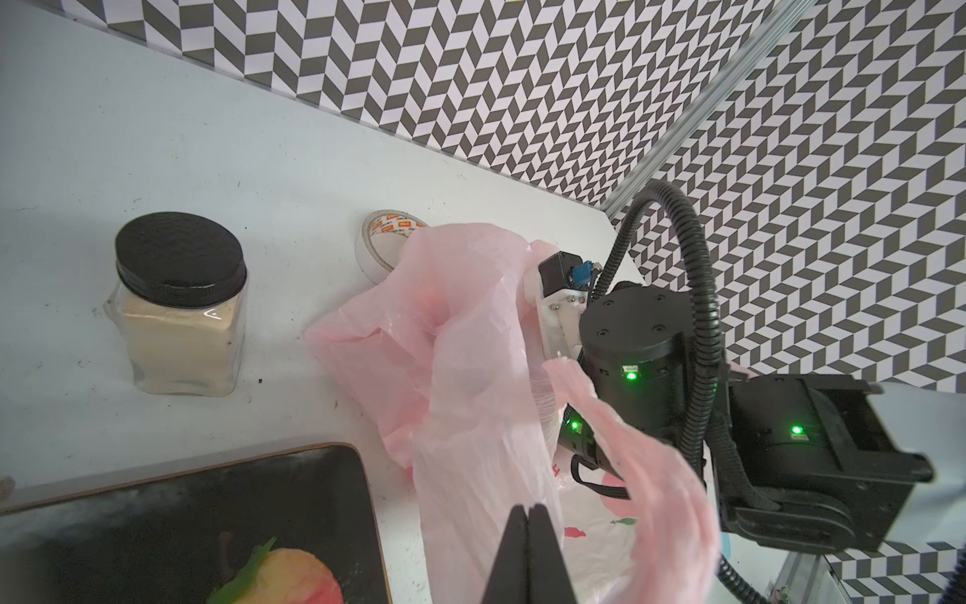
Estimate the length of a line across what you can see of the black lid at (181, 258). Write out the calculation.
Physical size ≈ 4.4 cm
Edges: (181, 212), (181, 307)
Size in the image = 307 - 212 = 95 px
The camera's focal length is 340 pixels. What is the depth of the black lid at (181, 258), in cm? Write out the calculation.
Depth = focal length · physical size / size in the image = 340 · 4.4 / 95 = 15.7 cm
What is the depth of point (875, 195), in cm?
51.8
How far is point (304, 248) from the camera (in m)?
0.311
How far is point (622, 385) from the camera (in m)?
0.173
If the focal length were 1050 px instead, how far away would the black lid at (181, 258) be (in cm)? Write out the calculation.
Depth = focal length · physical size / size in the image = 1050 · 4.4 / 95 = 48.6 cm
